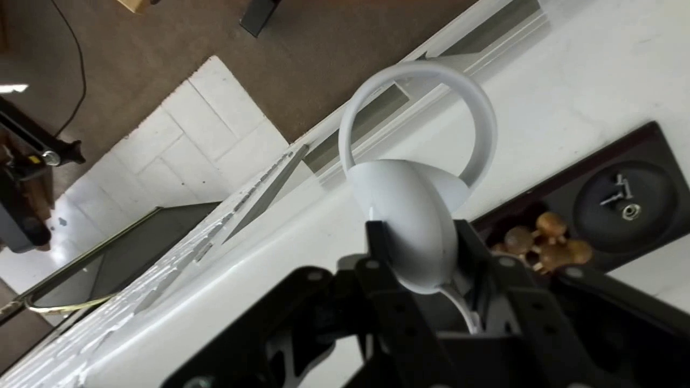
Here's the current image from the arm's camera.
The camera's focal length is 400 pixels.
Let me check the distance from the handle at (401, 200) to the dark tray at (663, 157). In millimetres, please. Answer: The distance is about 306 millimetres.
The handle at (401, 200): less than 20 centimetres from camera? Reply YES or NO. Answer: YES
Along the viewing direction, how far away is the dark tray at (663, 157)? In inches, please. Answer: Close to 13.5 inches.
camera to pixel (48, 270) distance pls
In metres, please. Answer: The depth is 1.961 metres.
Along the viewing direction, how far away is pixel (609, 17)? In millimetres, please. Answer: Around 321 millimetres.
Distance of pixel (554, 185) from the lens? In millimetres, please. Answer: 361 millimetres from the camera.
